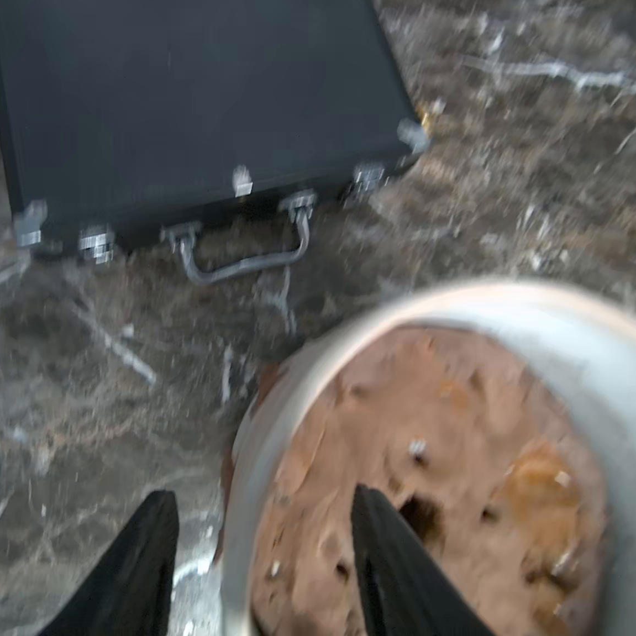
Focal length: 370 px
1. The lumpy brown fill at 436,422: how far in front of the fingers, along the direction the hand points, in centimetres? Number only.
7.2
2. The black case at 193,95: how far in front of the fingers, along the direction the hand points, in centimetres? Number only.
23.6
3. In the wrist cam view, is the black case at 193,95 up or down from where the gripper points, and by how much, in centimetres? Number only. Use signs: + is up.
8.7
4. Left or right of the gripper: the black case at 193,95?
left
5. how far left or right do the fingers have to go to be in line with the lumpy brown fill at 436,422
(Unit: centimetres) Number only. Count right as positive.
8.4
